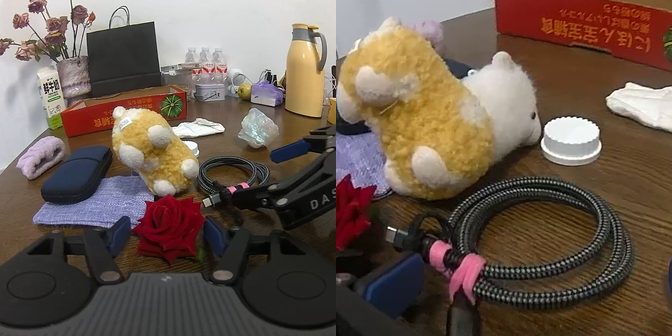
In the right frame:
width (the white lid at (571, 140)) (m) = 0.041
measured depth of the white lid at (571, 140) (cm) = 24.1
